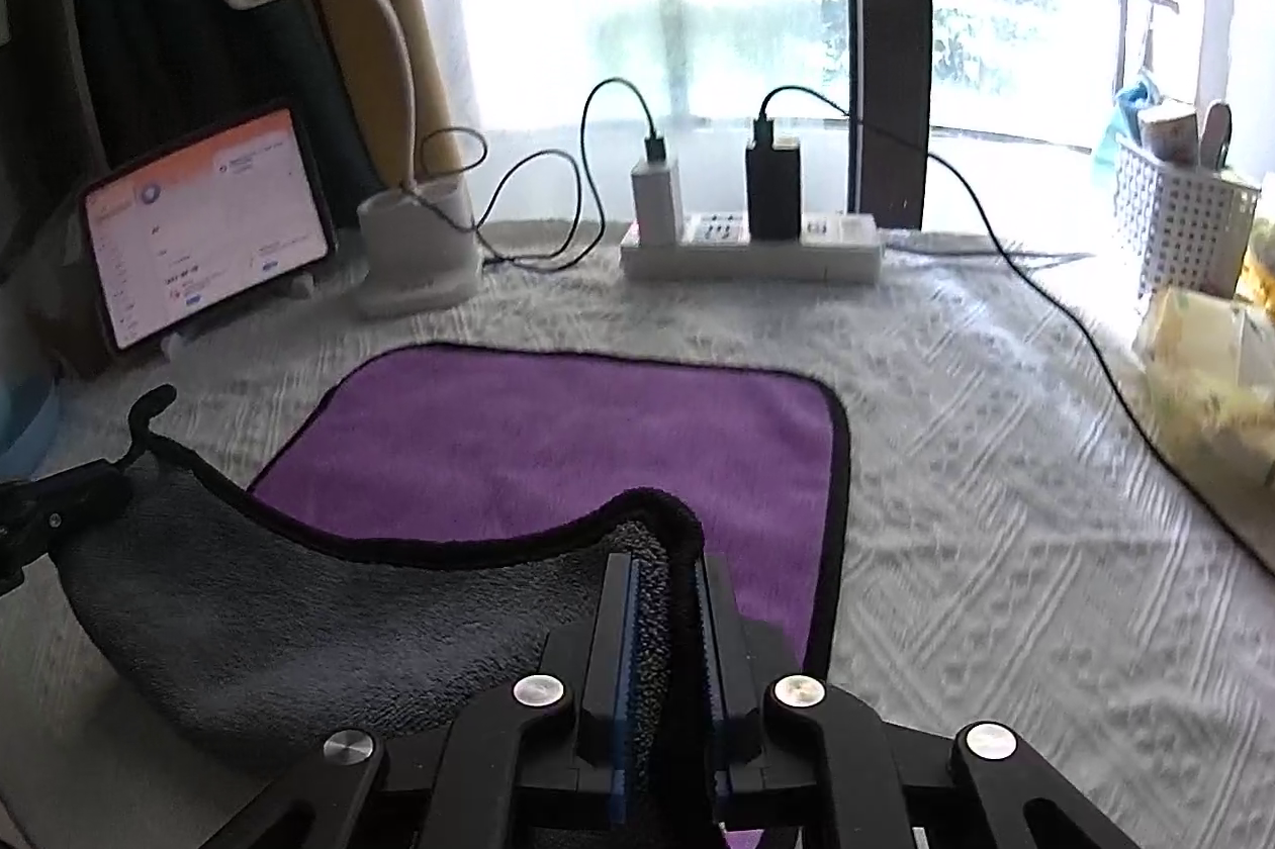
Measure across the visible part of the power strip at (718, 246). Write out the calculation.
Physical span ≈ 18.7 cm
Edge pixels: (620, 245), (882, 248)
Apparent span = sqrt((882 - 620)^2 + (248 - 245)^2) = 262 px
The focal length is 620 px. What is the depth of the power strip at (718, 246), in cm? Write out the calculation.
Distance = focal length * physical span / apparent span = 620 * 18.7 / 262 = 44.3 cm
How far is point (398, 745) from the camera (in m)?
0.071
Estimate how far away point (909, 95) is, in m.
0.485
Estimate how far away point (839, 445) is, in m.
0.278
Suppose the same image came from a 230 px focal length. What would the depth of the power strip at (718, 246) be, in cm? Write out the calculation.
Distance = focal length * physical span / apparent span = 230 * 18.7 / 262 = 16.4 cm
